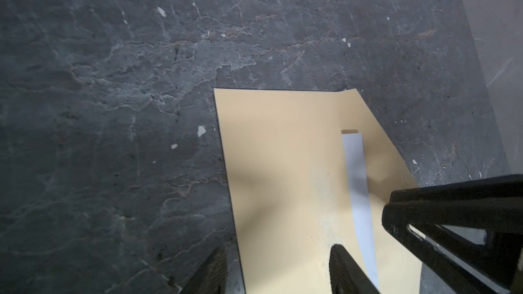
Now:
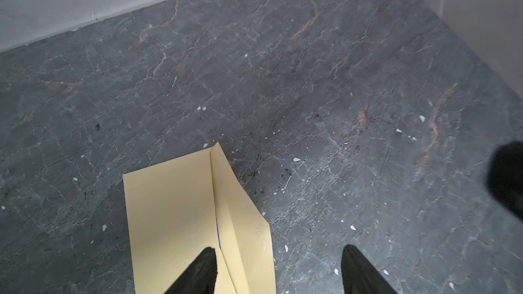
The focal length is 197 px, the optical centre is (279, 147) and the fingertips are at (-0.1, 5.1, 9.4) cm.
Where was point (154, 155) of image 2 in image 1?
[291, 62]
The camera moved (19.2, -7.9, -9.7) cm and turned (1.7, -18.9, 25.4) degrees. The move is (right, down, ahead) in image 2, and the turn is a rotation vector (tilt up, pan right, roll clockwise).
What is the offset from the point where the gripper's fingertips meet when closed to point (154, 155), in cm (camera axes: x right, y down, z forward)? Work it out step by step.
In image 1: (291, 62)
Lens distortion: small
Corrected for the turn = (291, 62) rotated by (-1.7, 18.9, -25.4) degrees = (318, 54)
Disparity in x = 318 − 154 = 164 px
Pixels from centre = 318 − 279 = 39 px
Depth = (focal length × move right − pixels from centre × move ahead) / disparity = (197 × 19.2 − 39 × (-9.7)) / 164 = (3782.4 − (-378.3)) / 164 = 4160.7 / 164 = 25.4 cm
Right of the camera = (x − centre x) × depth / focal length = (154 − 279) × 25.4 / 197 = -16.1 cm
Down from the camera = (y − centre y) × depth / focal length = (155 − 147) × 25.4 / 197 = 1.0 cm
From the fingertips = (right, down, depth) − fingertips = (-16.1, 1.0, 25.4) − (-0.1, 5.1, 9.4) = (-16.0, -4.1, 16.0) cm
Would the fingertips close on that exact spot? no
